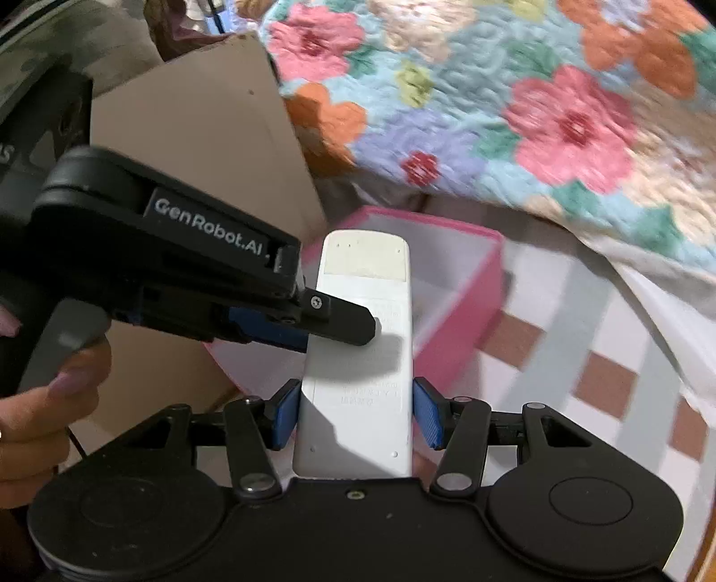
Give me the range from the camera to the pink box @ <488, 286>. Around 33.6 centimetres
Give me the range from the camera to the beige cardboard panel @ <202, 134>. Around 28.6 centimetres
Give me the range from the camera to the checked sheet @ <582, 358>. Around 30.6 centimetres
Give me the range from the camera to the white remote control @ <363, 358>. Around 13.8 centimetres
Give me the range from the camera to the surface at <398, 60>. Around 32.7 centimetres
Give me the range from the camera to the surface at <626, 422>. Around 24.0 centimetres
